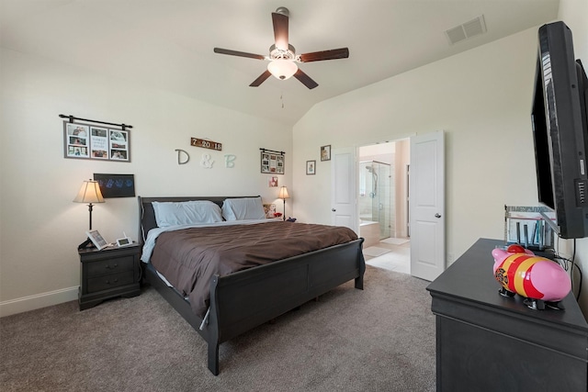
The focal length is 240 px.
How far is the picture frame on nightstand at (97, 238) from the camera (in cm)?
276.8
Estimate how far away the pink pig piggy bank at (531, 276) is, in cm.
78.4
